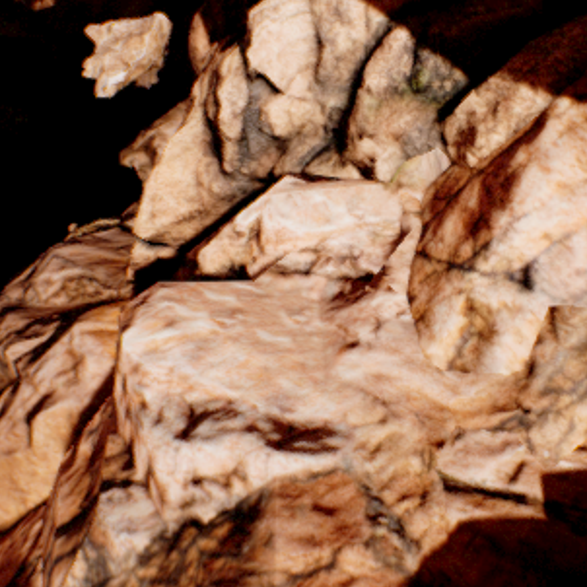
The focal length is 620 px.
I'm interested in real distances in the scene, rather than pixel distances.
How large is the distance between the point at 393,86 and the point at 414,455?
425 centimetres

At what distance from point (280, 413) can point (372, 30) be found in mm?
4510

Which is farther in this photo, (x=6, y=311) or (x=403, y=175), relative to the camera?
(x=6, y=311)

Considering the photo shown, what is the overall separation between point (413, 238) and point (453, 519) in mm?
3068

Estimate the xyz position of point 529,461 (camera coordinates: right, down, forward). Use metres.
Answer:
(1.74, 1.24, 4.45)

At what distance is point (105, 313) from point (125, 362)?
150 inches

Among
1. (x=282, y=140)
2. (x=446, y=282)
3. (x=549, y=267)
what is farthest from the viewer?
(x=282, y=140)

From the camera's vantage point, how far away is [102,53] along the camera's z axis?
15.2 meters

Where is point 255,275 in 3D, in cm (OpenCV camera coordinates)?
(-37, -22, 702)

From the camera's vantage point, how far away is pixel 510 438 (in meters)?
4.62

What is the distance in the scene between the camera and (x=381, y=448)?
15.5ft

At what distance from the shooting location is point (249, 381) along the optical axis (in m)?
5.11

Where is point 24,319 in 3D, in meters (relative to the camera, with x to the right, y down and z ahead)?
(-3.61, 0.30, 9.67)

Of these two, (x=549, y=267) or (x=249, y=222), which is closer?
(x=549, y=267)

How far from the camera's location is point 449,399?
16.6 ft

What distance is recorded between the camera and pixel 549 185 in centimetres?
536

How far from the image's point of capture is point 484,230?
560cm

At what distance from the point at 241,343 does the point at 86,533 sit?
1691mm

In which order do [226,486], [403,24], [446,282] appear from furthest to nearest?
[403,24] > [446,282] > [226,486]

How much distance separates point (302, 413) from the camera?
4917 mm

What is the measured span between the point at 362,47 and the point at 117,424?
15.5 ft

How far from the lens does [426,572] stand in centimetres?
386

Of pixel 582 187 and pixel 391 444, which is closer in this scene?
pixel 391 444
